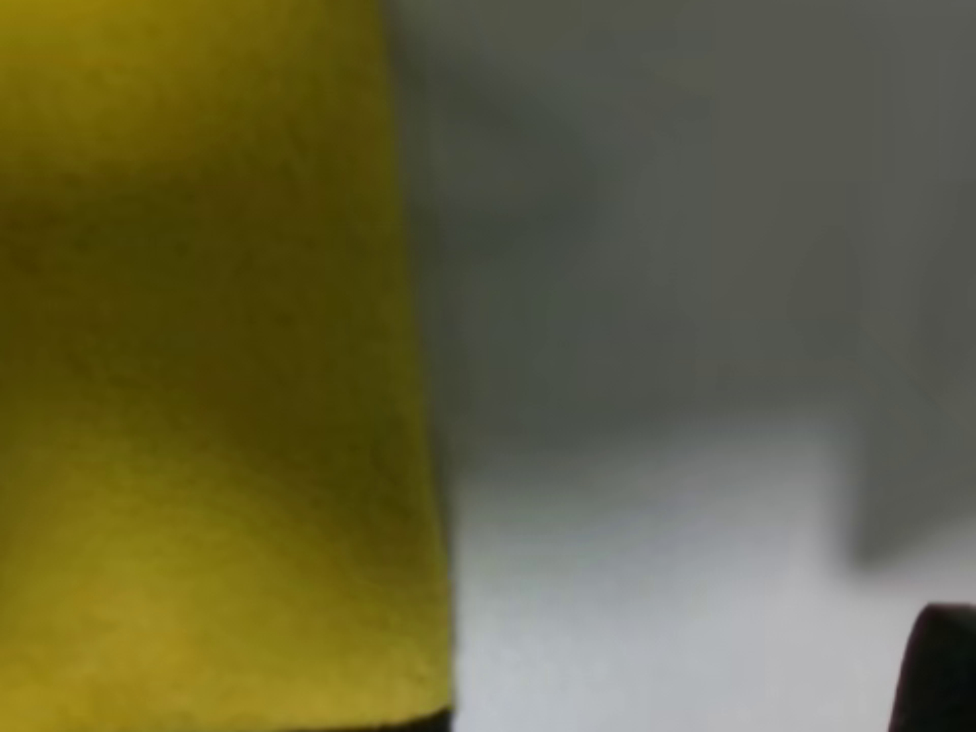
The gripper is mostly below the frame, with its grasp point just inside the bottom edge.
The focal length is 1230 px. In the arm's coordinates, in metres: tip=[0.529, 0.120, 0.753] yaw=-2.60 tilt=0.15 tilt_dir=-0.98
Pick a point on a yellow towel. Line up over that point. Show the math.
Yellow towel: at (47, 387)
Spot straight below the gripper: (365, 632)
Error right in the image ≈ -0.034 m
Error up in the image ≈ 0.030 m
Image right, in the arm's axes = (cos(yaw), sin(yaw)) = (cos(-2.60), sin(-2.60)) = (-0.857, -0.516)
Image up, in the arm's axes = (-sin(yaw), cos(yaw)) = (0.516, -0.857)
Move = error right × image right + error up × image up = -0.034 × (-0.857, -0.516) + 0.030 × (0.516, -0.857) = (0.045, -0.008) m
New position = tip + move = (0.529, 0.120) + (0.045, -0.008) = (0.574, 0.112) m
Length of the move = √(0.045² + (-0.008)²) = 0.046 m
Lined up already (within 0.02 m)? 0.046 ≥ 0.02, so no
